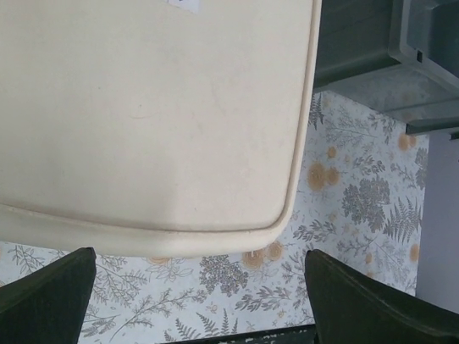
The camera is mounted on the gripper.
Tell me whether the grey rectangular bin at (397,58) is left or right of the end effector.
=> right
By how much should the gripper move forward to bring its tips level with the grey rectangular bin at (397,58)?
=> 31.0 cm
